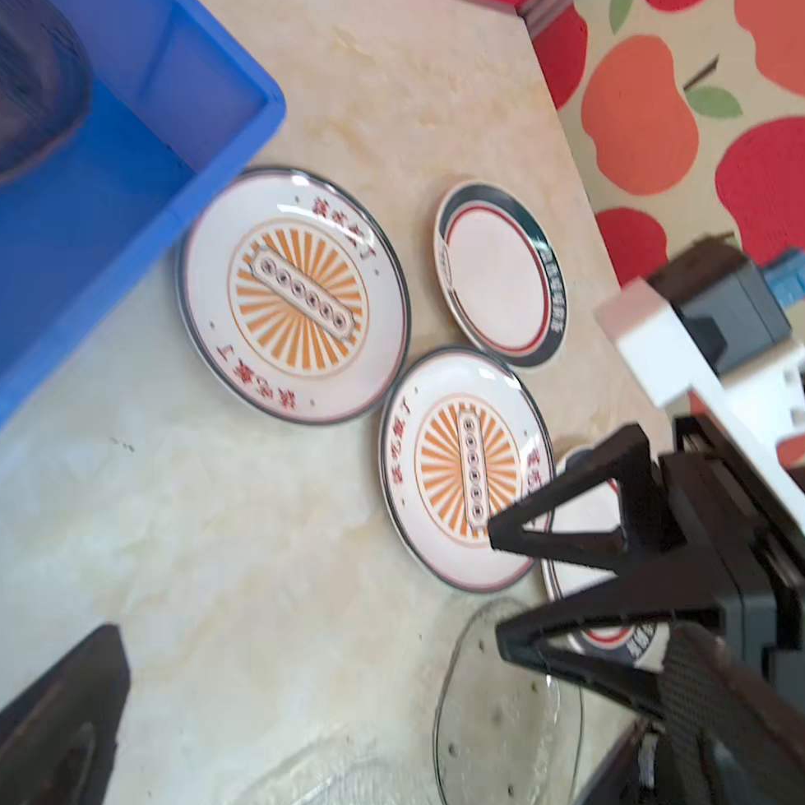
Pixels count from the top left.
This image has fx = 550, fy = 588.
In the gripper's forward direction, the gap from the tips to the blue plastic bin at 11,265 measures 218 mm.
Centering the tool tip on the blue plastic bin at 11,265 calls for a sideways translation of 201 mm left.
